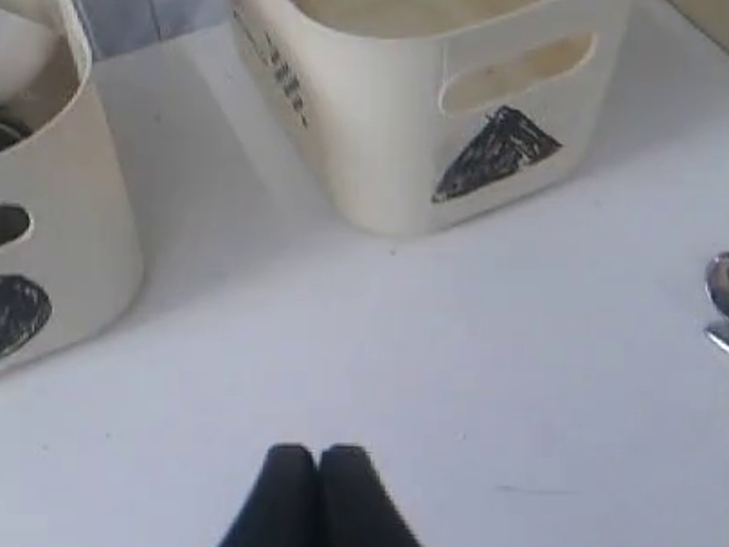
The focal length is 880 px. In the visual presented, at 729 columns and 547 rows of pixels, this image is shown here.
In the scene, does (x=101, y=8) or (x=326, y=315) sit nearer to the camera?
(x=326, y=315)

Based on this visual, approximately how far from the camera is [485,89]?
16.87 inches

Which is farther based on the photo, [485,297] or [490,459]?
[485,297]

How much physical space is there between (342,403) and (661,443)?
0.469 ft

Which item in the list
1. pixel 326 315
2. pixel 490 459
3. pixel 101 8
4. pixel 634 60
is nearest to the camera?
pixel 490 459

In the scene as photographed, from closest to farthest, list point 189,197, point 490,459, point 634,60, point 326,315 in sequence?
point 490,459 → point 326,315 → point 189,197 → point 634,60

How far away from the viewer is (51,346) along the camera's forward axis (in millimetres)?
431

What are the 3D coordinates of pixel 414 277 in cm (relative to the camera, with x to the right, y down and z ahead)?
(2.6, 0.2, 46.8)

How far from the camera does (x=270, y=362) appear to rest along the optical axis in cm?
43.7

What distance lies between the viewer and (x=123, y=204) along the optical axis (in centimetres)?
41.4

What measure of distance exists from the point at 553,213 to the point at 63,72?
0.27 meters

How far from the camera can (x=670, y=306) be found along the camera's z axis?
45.3 centimetres

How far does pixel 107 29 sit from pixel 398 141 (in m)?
0.33

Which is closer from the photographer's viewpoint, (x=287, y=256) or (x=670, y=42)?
(x=287, y=256)

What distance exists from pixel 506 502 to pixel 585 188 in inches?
7.76

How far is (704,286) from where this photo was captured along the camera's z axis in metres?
0.46

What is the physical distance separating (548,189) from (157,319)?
0.745 ft

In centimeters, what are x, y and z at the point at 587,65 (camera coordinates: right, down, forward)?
(10.3, -9.6, 41.9)

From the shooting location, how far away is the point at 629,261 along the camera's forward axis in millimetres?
472

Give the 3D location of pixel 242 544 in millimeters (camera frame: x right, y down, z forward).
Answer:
(-12, 27, 88)

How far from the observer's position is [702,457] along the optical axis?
1.315ft

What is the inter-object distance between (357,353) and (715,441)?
165 mm

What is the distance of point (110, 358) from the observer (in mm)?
441
